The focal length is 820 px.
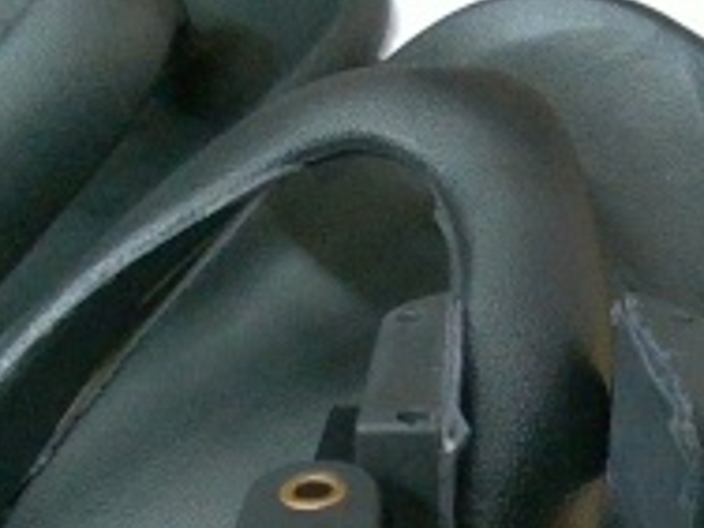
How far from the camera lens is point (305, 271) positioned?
0.171 m

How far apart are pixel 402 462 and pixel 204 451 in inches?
3.33

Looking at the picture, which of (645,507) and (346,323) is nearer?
(645,507)

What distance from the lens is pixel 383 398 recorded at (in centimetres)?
7.6

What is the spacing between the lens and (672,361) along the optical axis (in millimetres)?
78

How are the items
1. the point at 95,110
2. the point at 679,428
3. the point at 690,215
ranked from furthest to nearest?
the point at 690,215 → the point at 95,110 → the point at 679,428

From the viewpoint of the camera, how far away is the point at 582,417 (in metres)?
0.088

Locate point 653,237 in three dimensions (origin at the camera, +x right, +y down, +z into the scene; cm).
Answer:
(6.0, -0.5, 15.8)

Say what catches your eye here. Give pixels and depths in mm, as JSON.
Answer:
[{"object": "strap", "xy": [533, 346], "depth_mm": 88}]

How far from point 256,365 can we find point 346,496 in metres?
0.095

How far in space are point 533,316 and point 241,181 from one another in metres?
0.047

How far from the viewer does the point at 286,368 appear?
0.524 feet

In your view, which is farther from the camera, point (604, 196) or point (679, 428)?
point (604, 196)

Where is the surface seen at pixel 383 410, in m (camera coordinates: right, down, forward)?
(0.003, 0.013, 0.074)

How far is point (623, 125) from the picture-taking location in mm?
170

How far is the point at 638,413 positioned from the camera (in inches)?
3.20

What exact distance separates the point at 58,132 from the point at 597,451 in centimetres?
9.0

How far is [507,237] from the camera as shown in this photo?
0.095 m
